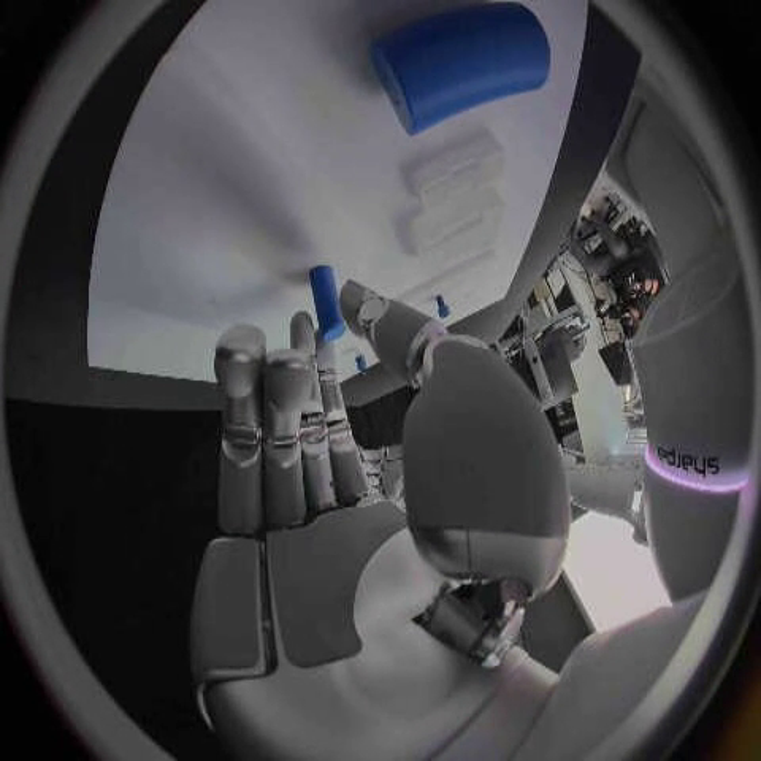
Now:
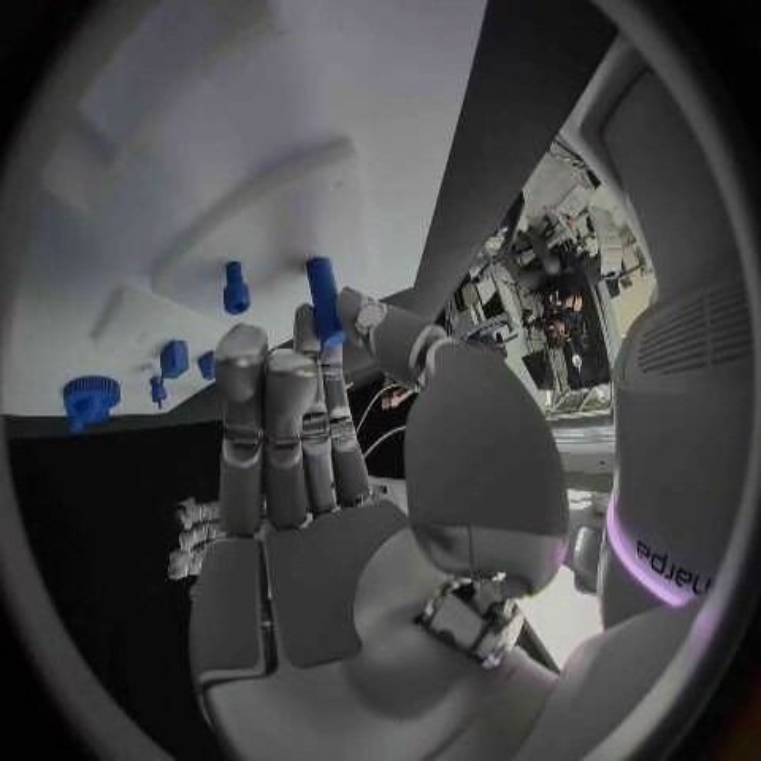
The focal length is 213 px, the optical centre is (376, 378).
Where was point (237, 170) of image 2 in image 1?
[455, 260]
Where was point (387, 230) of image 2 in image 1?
[497, 273]
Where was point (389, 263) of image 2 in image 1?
[494, 287]
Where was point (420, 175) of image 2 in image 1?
[514, 250]
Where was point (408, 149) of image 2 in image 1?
[511, 244]
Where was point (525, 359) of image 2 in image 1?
[602, 351]
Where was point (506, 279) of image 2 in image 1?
[576, 269]
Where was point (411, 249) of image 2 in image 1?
[506, 278]
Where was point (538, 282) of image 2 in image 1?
[607, 268]
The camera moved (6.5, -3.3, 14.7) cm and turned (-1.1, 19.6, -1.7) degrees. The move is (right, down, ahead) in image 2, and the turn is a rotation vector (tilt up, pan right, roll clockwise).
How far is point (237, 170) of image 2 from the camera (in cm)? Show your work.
In image 1: (455, 260)
Lens distortion: too large to triangulate
Depth ~ 5.4 cm
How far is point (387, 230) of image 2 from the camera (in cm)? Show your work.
In image 1: (497, 273)
Lens distortion: too large to triangulate
Depth ~ 12.7 cm
